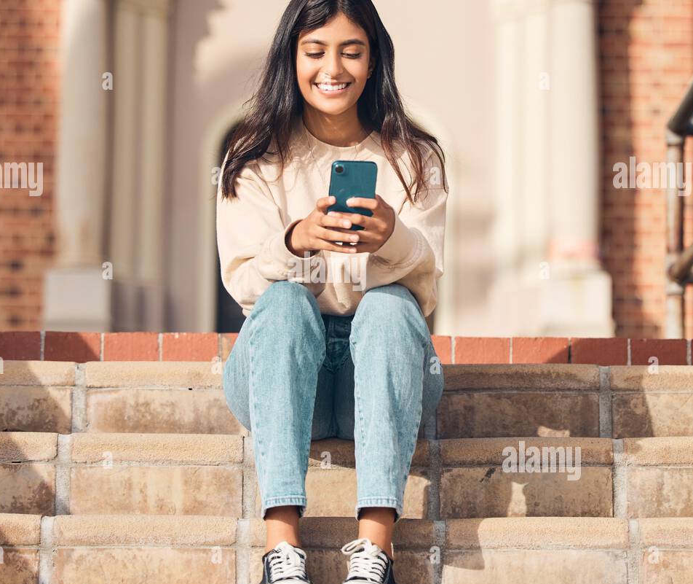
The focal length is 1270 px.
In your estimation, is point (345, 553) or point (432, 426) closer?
point (345, 553)

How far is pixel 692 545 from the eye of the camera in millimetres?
2451

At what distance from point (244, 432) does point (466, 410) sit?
0.52m

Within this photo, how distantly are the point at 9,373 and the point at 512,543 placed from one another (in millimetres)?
1255

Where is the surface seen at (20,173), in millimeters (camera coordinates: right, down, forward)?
(-1844, -666, 7159)

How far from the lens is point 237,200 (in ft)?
9.00

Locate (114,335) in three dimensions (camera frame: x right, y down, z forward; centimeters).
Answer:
(-67, 12, 365)

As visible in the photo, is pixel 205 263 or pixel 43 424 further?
pixel 205 263

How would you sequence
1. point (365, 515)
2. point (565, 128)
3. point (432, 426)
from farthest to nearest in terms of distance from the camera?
point (565, 128) → point (432, 426) → point (365, 515)

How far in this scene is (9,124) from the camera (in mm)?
7173

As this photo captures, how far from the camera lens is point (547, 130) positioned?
7.16m

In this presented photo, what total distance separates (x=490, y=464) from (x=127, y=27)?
17.2ft

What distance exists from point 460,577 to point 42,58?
549 cm

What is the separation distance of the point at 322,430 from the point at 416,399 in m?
0.32

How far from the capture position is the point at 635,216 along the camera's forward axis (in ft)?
23.6

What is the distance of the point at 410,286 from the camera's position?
8.55ft

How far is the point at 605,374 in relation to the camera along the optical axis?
3008mm

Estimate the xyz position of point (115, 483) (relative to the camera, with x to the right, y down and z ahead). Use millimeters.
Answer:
(-481, 399, 2635)

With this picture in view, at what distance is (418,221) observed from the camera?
8.88 ft

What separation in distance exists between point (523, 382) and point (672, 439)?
39 cm

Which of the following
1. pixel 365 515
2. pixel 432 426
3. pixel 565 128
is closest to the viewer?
pixel 365 515

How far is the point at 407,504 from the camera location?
2.69 m

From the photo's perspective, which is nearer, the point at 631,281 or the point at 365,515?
the point at 365,515
